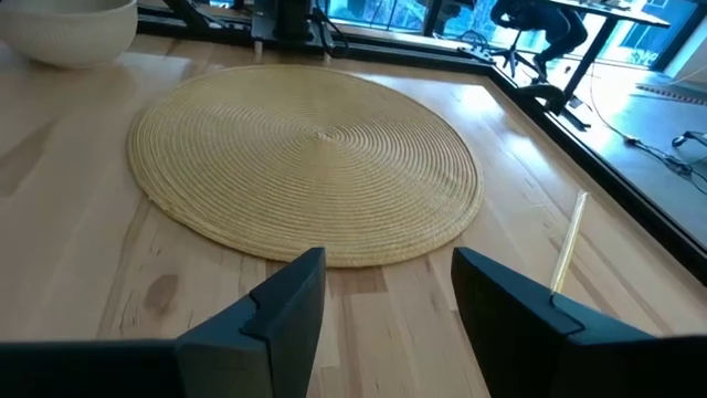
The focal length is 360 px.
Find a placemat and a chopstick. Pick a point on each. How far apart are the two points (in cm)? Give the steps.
Placemat: at (304, 155), depth ≈ 34.9 cm
Chopstick: at (567, 253), depth ≈ 32.5 cm
Offset in the image plane ≈ 25.9 cm
Depth offset = 34.9 − 32.5 = 2.4 cm
Distance = √(offset in the image plane² + depth offset²) = √(25.9² + 2.4²) = 26.0 cm
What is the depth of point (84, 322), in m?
0.20
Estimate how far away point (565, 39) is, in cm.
269.8
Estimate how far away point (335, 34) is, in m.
0.60
